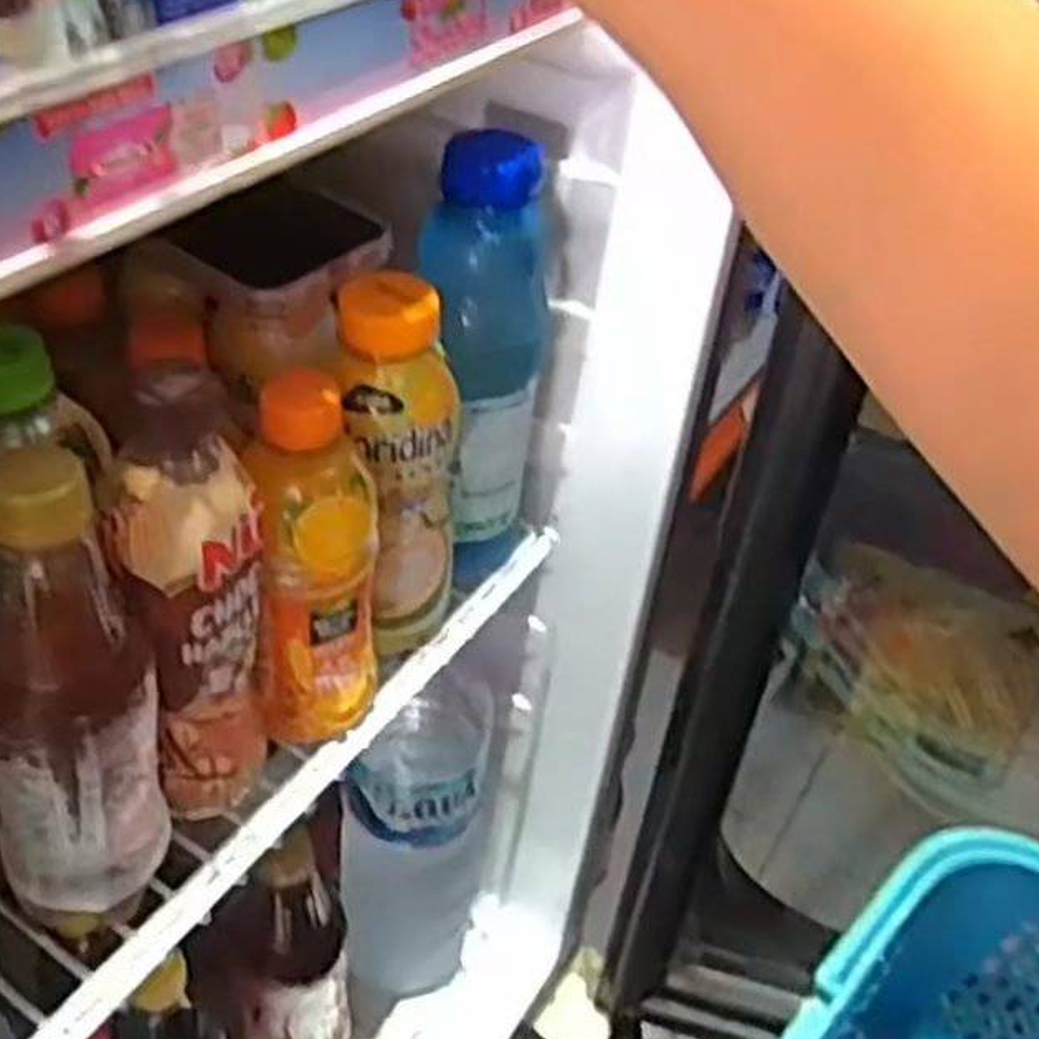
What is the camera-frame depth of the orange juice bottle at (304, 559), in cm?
46.2
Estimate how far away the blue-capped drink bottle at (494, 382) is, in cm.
53.1
